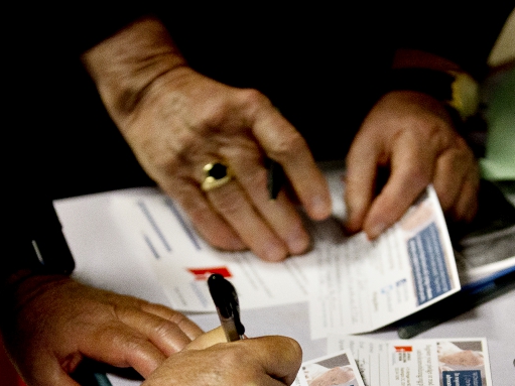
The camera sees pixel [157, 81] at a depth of 81 cm.
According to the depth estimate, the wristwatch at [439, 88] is 87 cm from the camera.
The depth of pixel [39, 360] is 71 cm.
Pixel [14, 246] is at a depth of 77 cm.
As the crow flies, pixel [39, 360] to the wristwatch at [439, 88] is 34 cm.
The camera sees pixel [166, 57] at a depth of 81 cm.
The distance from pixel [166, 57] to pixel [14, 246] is 16 cm.
